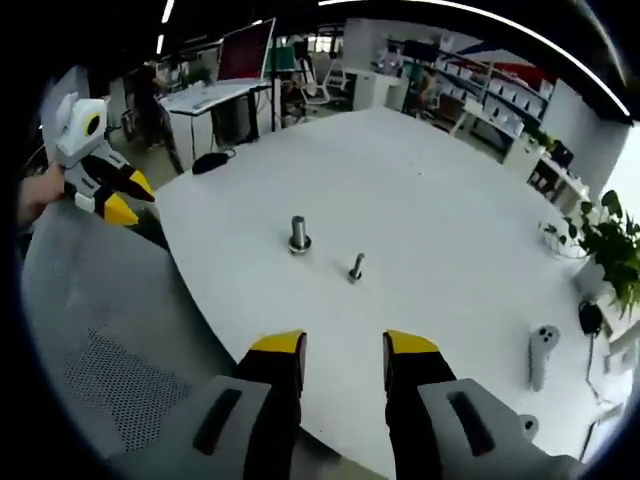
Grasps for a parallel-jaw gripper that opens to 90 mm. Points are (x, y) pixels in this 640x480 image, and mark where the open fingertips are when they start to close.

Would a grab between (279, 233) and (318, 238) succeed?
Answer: Yes

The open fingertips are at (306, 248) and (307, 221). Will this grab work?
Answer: Yes

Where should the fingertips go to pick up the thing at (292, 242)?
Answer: [[284, 237], [314, 233]]

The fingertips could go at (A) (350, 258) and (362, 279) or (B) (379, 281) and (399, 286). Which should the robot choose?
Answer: A

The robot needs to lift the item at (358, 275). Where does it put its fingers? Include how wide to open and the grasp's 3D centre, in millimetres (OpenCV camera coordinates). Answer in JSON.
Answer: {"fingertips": [[347, 265], [366, 272]], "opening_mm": 29, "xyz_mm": [32, 40, 298]}

